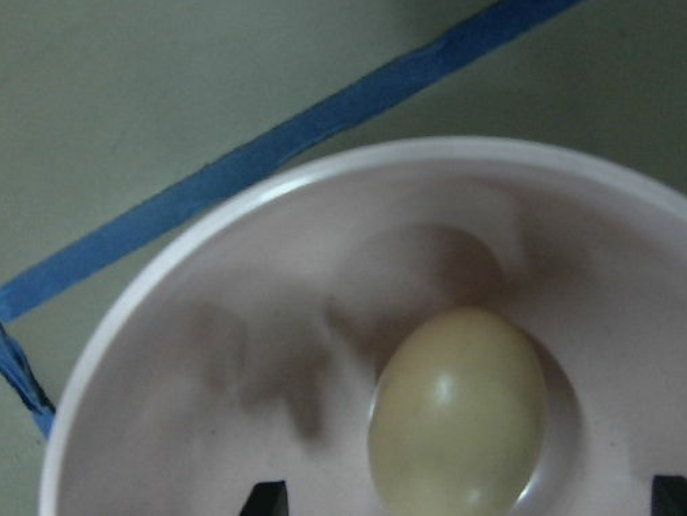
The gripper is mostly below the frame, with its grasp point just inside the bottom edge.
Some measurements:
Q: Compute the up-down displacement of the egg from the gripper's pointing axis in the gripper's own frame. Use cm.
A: up by 2.3 cm
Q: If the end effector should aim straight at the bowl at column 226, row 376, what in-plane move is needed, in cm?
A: left by 5.9 cm, then up by 3.2 cm
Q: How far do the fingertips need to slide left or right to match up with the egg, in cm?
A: left by 0.3 cm
